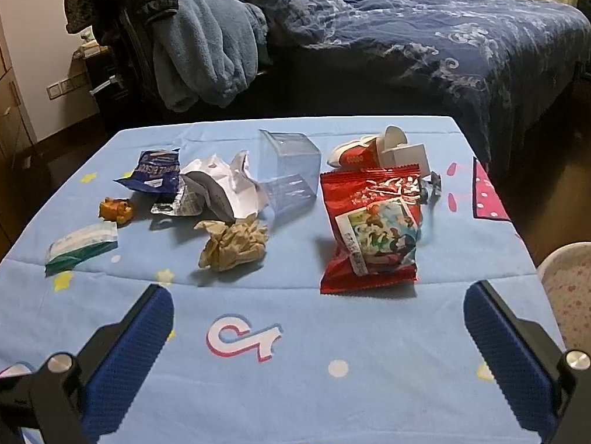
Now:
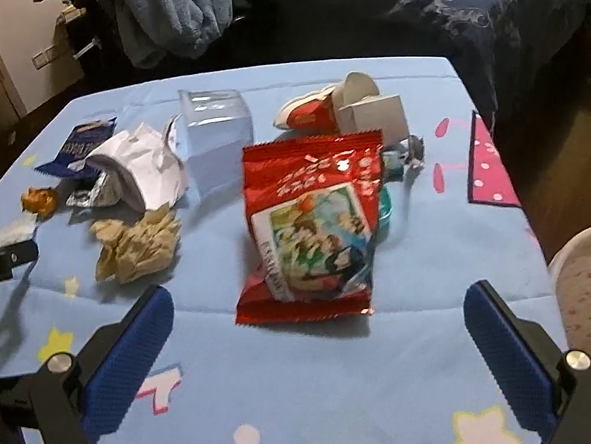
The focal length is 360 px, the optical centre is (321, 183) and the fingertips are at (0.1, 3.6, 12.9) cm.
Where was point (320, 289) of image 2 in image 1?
[386, 263]
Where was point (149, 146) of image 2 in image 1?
[224, 172]
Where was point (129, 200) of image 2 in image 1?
[215, 211]
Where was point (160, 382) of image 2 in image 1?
[262, 338]
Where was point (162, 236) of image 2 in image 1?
[255, 235]
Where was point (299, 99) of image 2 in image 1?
[345, 145]
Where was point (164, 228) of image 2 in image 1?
[255, 230]
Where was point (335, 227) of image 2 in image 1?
[395, 223]
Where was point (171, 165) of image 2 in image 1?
[247, 187]
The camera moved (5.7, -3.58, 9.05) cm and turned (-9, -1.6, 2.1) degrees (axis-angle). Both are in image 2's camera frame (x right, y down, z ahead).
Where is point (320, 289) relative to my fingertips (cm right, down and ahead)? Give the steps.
Same point in image 1: (386, 263)
Lens distortion: small
Without the rotation = (386, 263) rotated by (9, 1.6, -2.1) degrees = (397, 203)
Parallax in y = 203 − 289 = -86 px
Pixels from centre = 203 − 183 = 20 px
Depth = (focal length × move down − pixels from centre × move ahead) / parallax = (360 × (-3.58) − 20 × 9.05) / (-86) = (-1288.8 − 181) / (-86) = -1469.8 / (-86) = 17.1 cm
Right of the camera ≈ -0.1 cm
Down from the camera ≈ 5.2 cm
Offset = (right, down, depth) − fingertips = (-0.1, 5.2, 17.1) − (0.1, 3.6, 12.9) = (-0.2, 1.6, 4.2) cm
Between the fingers? no
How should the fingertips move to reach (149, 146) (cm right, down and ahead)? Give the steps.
Same point in image 1: (224, 172)
Lens distortion: too large to triangulate
Estimated depth ≈ 29.6 cm
Right of the camera ≈ -15.5 cm
Down from the camera ≈ -3.3 cm
Offset = (right, down, depth) − fingertips = (-15.5, -3.3, 29.6) − (0.1, 3.6, 12.9) = (-15.6, -6.9, 16.7) cm
Between the fingers? no
